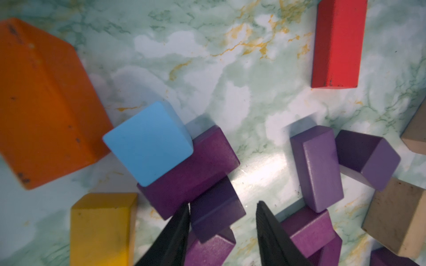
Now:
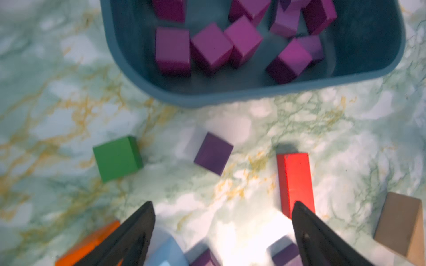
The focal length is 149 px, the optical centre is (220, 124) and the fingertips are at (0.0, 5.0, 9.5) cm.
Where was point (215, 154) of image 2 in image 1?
out of view
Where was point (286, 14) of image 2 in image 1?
out of view
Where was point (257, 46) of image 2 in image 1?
out of view
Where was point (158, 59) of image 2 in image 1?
out of view
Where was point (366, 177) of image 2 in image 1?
[414, 66]
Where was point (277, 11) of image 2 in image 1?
out of view
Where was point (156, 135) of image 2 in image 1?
out of view
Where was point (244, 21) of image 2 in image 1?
out of view
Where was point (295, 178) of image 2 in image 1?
[341, 44]
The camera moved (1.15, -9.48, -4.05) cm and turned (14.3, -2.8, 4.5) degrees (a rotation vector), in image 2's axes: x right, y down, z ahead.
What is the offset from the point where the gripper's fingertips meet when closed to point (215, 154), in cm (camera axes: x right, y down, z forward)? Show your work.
In image 1: out of view, so can't triangulate
Depth ≈ 14.3 cm
Right of the camera ≈ -0.4 cm
Down from the camera ≈ 2.7 cm
From the fingertips = (right, down, depth) − fingertips = (-0.4, 2.7, 14.3) − (0.0, 5.0, 9.5) = (-0.4, -2.3, 4.8) cm
Between the fingers? no
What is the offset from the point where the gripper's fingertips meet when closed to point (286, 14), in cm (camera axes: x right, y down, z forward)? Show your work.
In image 1: out of view, so can't triangulate
Depth ≈ 17.4 cm
Right of the camera ≈ 7.7 cm
Down from the camera ≈ -12.0 cm
From the fingertips = (right, down, depth) − fingertips = (7.7, -12.0, 17.4) − (0.0, 5.0, 9.5) = (7.7, -17.0, 7.9) cm
Between the fingers? no
